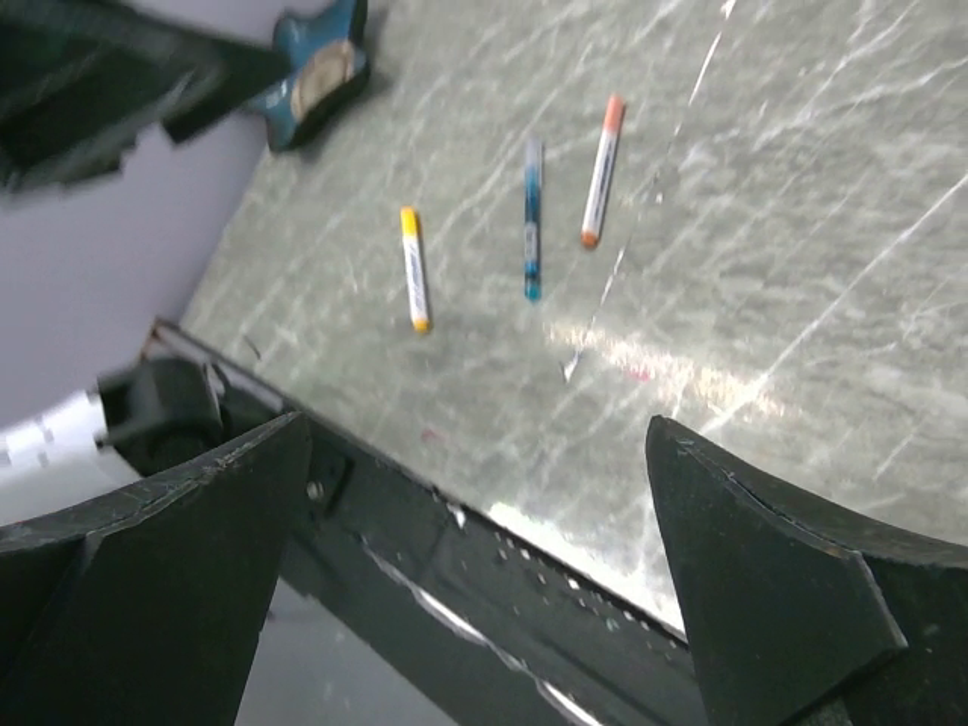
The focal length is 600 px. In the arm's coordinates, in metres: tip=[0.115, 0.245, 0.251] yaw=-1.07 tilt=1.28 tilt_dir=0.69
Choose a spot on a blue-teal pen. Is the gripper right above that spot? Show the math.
Blue-teal pen: at (533, 150)
Going straight down, the gripper lands at: (712, 513)
Offset right in the picture ~ -0.108 m
Offset up in the picture ~ 0.298 m
Picture right, in the arm's axes = (cos(yaw), sin(yaw)) = (cos(-1.07), sin(-1.07)) = (0.480, -0.877)
Picture up, in the arm's axes = (-sin(yaw), cos(yaw)) = (0.877, 0.480)
Move = offset right * picture right + offset up * picture up = -0.108 * (0.480, -0.877) + 0.298 * (0.877, 0.480) = (0.210, 0.238) m
New position = tip + move = (0.115, 0.245) + (0.210, 0.238) = (0.325, 0.483) m
Length of the move = sqrt(0.210**2 + 0.238**2) = 0.317 m
Lined up (within 0.02 m)? 0.317 >= 0.02, so no
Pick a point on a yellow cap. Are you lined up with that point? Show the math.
Yellow cap: at (409, 215)
Going straight down, the gripper lands at: (712, 513)
Offset right in the picture ~ -0.230 m
Offset up in the picture ~ 0.272 m
Picture right, in the arm's axes = (cos(yaw), sin(yaw)) = (cos(-1.07), sin(-1.07)) = (0.480, -0.877)
Picture up, in the arm's axes = (-sin(yaw), cos(yaw)) = (0.877, 0.480)
Move = offset right * picture right + offset up * picture up = -0.230 * (0.480, -0.877) + 0.272 * (0.877, 0.480) = (0.128, 0.332) m
New position = tip + move = (0.115, 0.245) + (0.128, 0.332) = (0.243, 0.577) m
Length of the move = sqrt(0.128**2 + 0.332**2) = 0.356 m
Lined up (within 0.02 m)? 0.356 >= 0.02, so no
